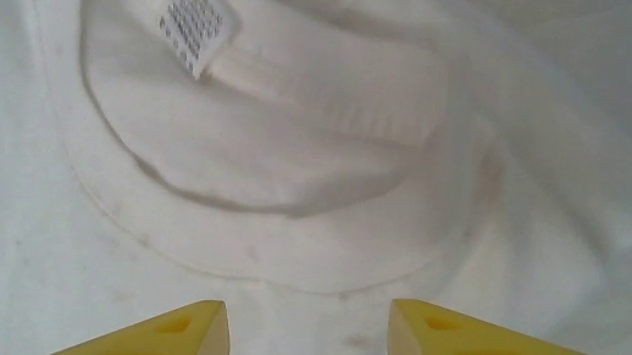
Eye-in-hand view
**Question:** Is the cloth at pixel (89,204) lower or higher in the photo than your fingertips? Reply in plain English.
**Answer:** The cloth at pixel (89,204) is higher in the photo.

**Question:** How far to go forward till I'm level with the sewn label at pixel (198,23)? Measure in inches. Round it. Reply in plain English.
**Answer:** The gripper's remaining advance to be level with the sewn label at pixel (198,23) is 3 in.

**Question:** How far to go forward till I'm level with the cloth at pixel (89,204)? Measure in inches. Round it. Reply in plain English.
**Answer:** The gripper's remaining advance to be level with the cloth at pixel (89,204) is 4 in.

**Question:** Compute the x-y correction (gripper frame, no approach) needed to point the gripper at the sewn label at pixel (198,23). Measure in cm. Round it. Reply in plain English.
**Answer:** To line the gripper up with the sewn label at pixel (198,23) in its own frame, it should move 3 cm left and 4 cm up.

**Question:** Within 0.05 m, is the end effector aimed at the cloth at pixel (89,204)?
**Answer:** no

